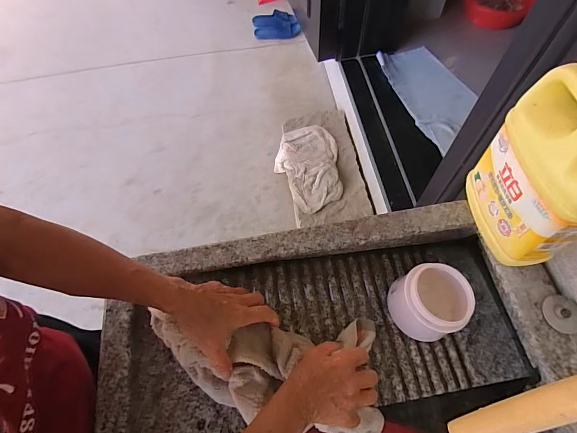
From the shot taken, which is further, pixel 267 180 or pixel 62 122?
pixel 62 122

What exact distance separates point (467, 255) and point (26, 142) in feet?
6.36

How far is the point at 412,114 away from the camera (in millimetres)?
1260

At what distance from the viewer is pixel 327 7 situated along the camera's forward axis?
1.28 m

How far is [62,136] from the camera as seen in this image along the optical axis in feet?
5.40

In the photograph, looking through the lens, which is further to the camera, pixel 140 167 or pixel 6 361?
pixel 140 167

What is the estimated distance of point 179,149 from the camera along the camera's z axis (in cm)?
153.3

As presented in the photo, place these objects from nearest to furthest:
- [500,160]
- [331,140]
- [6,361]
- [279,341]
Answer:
[6,361] → [500,160] → [279,341] → [331,140]

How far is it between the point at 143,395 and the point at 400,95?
1.29m

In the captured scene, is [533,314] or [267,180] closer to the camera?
[533,314]

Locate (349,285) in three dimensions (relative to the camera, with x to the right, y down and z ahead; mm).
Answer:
(95, 108, 538)

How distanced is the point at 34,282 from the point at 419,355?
19.47 inches

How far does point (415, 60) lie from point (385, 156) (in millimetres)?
452

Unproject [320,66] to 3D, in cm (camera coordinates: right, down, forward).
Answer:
(16.0, -74.6, 171.3)

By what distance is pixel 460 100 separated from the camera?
4.107ft

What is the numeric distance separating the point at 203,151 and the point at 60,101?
2.912 ft

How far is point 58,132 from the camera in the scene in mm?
1657

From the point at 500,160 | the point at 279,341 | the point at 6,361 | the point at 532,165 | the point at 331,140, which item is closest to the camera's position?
the point at 6,361

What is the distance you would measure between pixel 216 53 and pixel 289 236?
5.599 feet

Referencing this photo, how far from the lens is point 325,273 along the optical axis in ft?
1.78

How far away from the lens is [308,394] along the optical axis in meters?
0.39

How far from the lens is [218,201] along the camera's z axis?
146.8 cm

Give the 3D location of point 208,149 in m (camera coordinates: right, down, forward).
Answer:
(-0.359, -0.299, 1.538)
